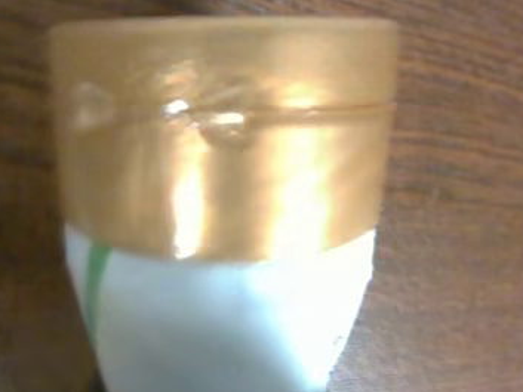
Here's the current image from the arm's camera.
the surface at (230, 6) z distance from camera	10.2 centimetres
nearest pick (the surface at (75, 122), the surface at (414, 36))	the surface at (75, 122)
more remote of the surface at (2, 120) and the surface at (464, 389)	the surface at (464, 389)
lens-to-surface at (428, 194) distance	14.3 centimetres
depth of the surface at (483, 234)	15.9 centimetres
